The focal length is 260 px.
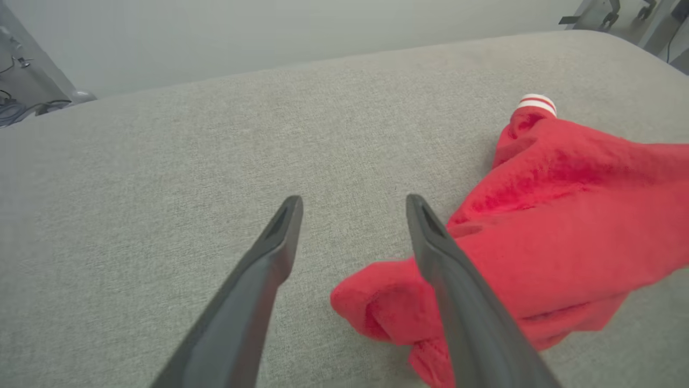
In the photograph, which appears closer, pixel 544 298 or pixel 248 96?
pixel 544 298

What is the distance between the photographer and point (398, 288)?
0.123m

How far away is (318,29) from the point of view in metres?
0.537

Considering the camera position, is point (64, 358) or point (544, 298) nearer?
point (544, 298)

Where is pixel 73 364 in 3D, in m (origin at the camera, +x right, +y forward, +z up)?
(-0.169, 0.151, -0.112)

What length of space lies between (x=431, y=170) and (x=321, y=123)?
4.74 inches

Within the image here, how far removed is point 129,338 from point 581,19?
3.550 ft

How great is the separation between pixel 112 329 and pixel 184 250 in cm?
6.3

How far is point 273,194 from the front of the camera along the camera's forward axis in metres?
0.220

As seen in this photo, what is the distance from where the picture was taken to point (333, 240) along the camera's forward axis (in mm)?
199

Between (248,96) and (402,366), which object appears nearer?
(402,366)

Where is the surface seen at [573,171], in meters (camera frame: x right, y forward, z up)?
(0.161, 0.179, 0.010)

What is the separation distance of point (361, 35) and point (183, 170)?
0.494m

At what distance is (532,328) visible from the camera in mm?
127

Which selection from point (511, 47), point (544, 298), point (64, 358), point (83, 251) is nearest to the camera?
point (544, 298)

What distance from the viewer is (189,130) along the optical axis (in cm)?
26.6

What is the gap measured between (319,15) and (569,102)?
0.451m

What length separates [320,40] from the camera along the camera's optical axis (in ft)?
1.823

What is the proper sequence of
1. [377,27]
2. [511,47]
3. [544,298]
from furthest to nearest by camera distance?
1. [377,27]
2. [511,47]
3. [544,298]

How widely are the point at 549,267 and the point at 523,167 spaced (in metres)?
0.076

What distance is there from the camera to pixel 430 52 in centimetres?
38.2

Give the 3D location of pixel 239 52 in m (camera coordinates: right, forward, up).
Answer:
(-0.216, 0.535, 0.273)

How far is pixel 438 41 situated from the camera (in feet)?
2.058
